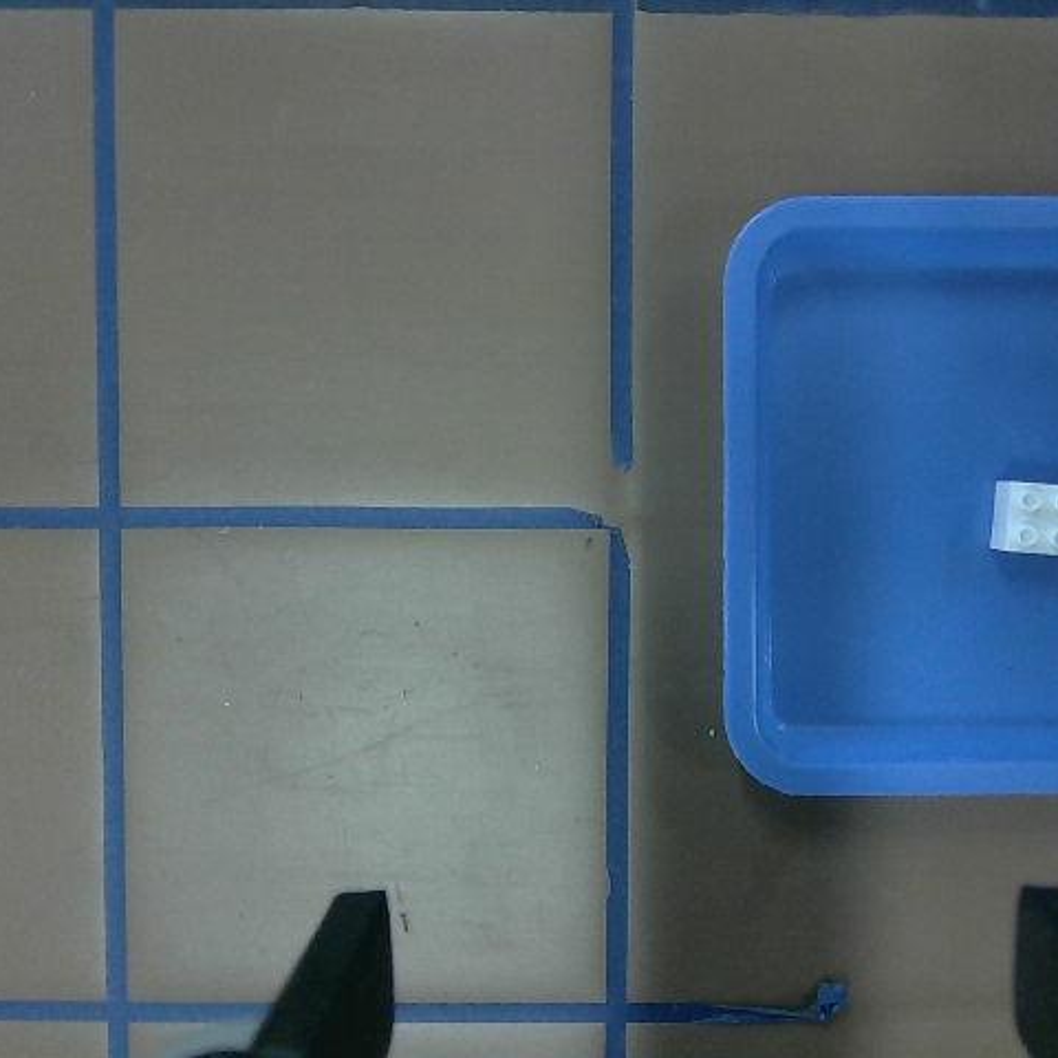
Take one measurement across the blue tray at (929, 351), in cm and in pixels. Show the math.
Actual size ≈ 26.3 cm
Edge pixels: (1027, 199), (1027, 792)
Apparent size = 792 - 199 = 593 px
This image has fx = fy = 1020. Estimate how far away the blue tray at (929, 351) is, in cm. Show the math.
Distance from the camera = focal length × actual size / apparent size = 1020 × 26.3 / 593 = 45.2 cm
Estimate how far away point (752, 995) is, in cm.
49.5
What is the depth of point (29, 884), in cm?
48.8
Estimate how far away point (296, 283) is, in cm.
47.7
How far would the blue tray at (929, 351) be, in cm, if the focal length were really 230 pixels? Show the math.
Distance from the camera = focal length × actual size / apparent size = 230 × 26.3 / 593 = 10.2 cm
